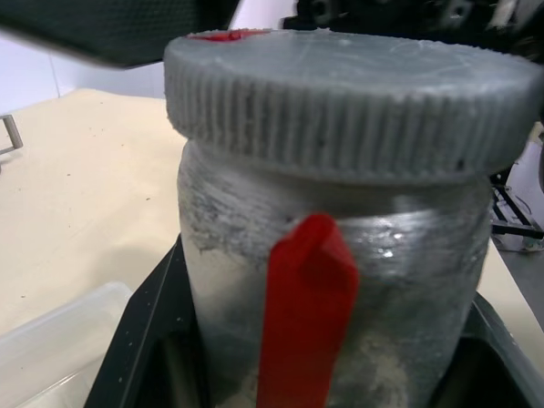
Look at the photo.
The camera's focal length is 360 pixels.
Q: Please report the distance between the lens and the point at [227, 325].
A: 5.8 centimeters
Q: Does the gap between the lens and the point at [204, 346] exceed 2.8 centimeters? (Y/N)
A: Y
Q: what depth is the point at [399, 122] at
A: 4.9 centimeters
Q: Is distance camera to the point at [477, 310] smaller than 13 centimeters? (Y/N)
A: Y
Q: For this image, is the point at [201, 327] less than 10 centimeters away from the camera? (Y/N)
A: Y
